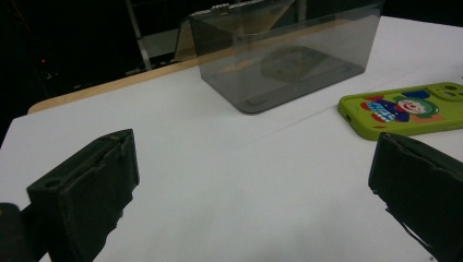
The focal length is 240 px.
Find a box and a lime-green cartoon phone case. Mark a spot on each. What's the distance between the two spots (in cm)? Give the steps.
Box: at (282, 47), depth ≈ 26.5 cm
Lime-green cartoon phone case: at (411, 111), depth ≈ 25.6 cm
Gap in the image plane ≈ 15.7 cm
Depth gap = 26.5 − 25.6 = 0.9 cm
Total distance = √(gap in the image plane² + depth gap²) = √(15.7² + 0.9²) = 15.7 cm
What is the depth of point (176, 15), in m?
1.67
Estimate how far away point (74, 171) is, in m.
0.06
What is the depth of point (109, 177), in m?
0.07
